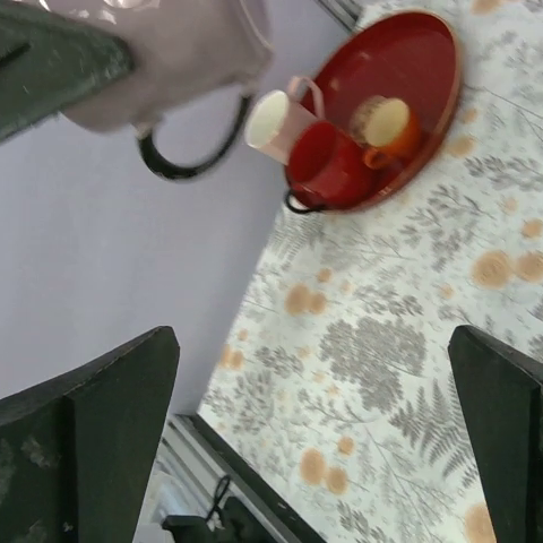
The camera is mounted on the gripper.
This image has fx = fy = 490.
[INFO] direct distance the red plate seen at <399, 59>–the orange cup seen at <389, 125> (mm): 169
[INFO] the orange cup seen at <389, 125> width (real) (mm): 70
[INFO] the mug seen at <279, 121> distance to camera (mm): 632
[INFO] measured depth of the red plate seen at <399, 59> (mm): 678
